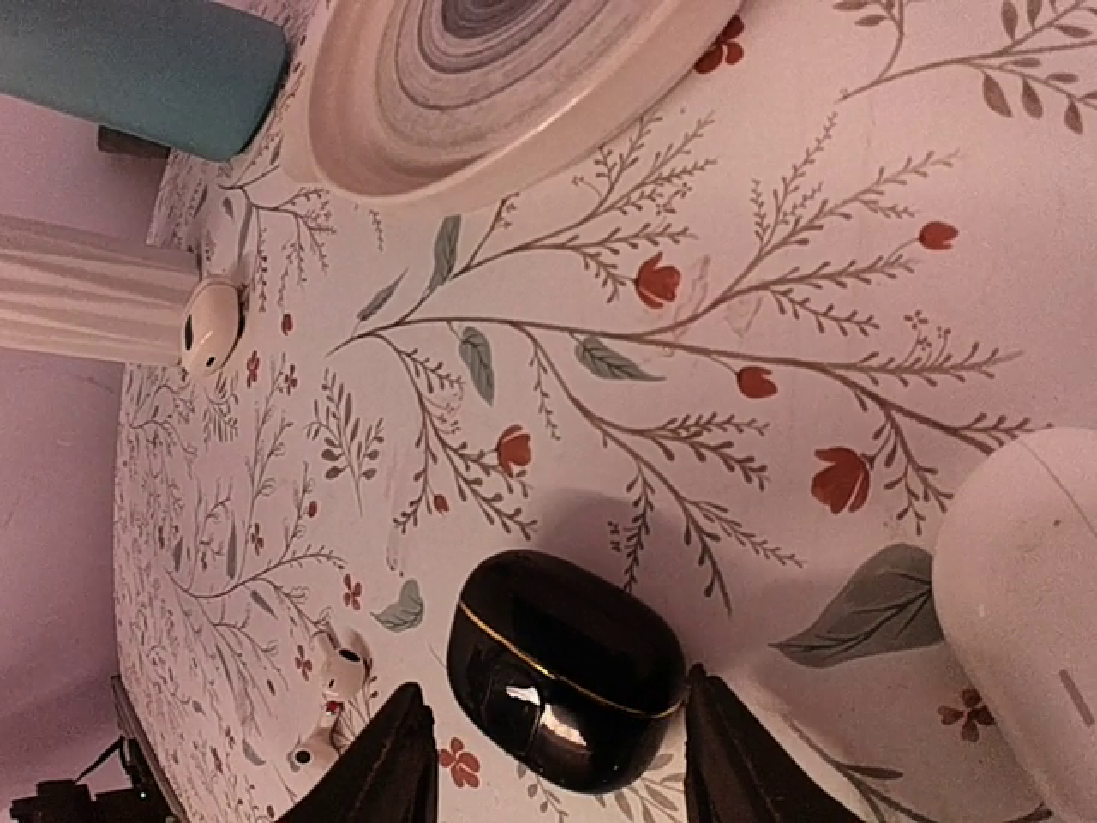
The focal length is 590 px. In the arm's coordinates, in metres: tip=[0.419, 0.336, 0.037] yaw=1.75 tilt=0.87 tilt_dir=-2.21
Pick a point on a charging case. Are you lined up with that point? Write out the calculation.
Charging case: at (1015, 564)
Where the gripper would land, going straight down: (580, 698)
Offset right in the image ≈ 0.072 m
Offset up in the image ≈ 0.025 m
Image right, in the arm's axes = (cos(yaw), sin(yaw)) = (cos(1.75), sin(1.75)) = (-0.178, 0.984)
Image up, in the arm's axes = (-sin(yaw), cos(yaw)) = (-0.984, -0.178)
Move = offset right · image right + offset up · image up = 0.072 · (-0.178, 0.984) + 0.025 · (-0.984, -0.178) = (-0.037, 0.066) m
Target = tip + move = (0.419, 0.336) + (-0.037, 0.066) = (0.382, 0.402) m
Length of the move = √((-0.037)² + 0.066²) = 0.076 m
Lined up (within 0.02 m)? 0.076 ≥ 0.02, so no
